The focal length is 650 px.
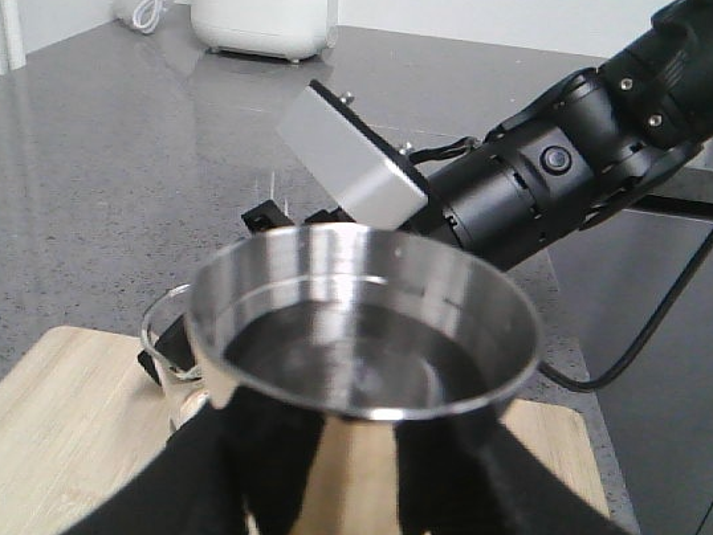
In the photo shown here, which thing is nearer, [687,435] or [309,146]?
[309,146]

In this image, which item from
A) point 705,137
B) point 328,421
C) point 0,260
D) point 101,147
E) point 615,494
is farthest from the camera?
point 101,147

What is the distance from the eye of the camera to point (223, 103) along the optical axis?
0.741m

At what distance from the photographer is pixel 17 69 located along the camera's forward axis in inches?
29.56

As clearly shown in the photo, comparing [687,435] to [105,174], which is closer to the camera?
[105,174]

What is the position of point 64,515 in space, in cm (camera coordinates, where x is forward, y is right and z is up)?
(24.8, -10.8, -9.2)

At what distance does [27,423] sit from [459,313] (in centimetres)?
24.7

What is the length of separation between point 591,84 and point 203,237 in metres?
0.291

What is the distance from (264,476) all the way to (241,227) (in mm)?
429

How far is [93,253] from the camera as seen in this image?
0.438 metres

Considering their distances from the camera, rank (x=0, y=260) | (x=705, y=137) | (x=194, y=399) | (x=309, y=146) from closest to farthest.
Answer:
1. (x=309, y=146)
2. (x=194, y=399)
3. (x=705, y=137)
4. (x=0, y=260)

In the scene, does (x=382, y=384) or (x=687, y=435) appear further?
(x=687, y=435)

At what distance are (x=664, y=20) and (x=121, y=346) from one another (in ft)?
0.970

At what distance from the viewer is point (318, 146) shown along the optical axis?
0.224m

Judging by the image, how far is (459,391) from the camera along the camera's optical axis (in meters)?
0.105

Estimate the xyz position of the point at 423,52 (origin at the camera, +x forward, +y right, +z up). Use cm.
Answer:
(110.3, 11.4, 36.8)

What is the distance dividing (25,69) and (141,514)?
82.1 centimetres

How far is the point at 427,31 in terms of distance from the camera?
1216 millimetres

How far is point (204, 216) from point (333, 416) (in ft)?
1.496

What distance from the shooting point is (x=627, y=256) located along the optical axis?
0.808 metres

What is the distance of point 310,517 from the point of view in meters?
0.079

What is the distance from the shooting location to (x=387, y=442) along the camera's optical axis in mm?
69

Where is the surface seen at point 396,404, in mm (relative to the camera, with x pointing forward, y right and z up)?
(98, 6, -20)
